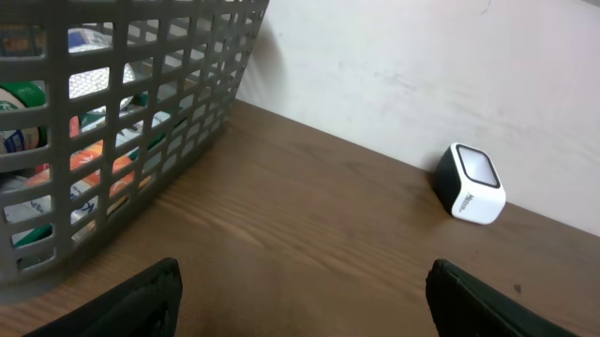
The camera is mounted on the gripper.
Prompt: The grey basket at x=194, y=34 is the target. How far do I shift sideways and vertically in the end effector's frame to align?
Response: left: 83 millimetres; up: 62 millimetres

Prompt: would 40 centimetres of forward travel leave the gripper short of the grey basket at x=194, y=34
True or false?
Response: false

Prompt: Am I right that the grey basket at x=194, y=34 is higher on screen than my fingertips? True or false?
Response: true

